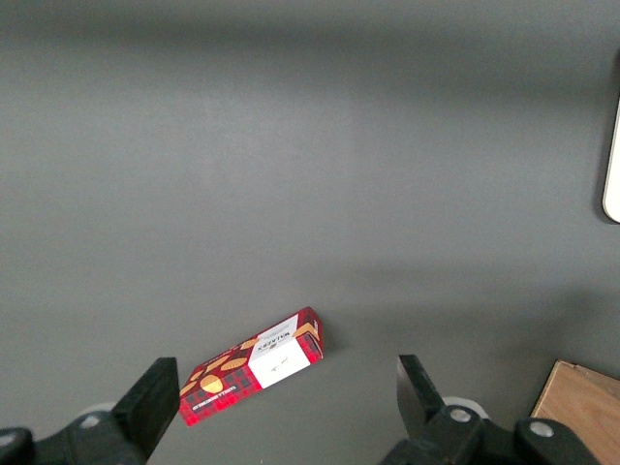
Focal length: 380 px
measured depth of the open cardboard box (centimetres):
not in the image
the point at [295, 22] depth (from camera) (centimetres):
50.4
the red tartan biscuit box camera range (centimetres):
48.3
the point at [232, 447] observed depth (centimetres):
61.0
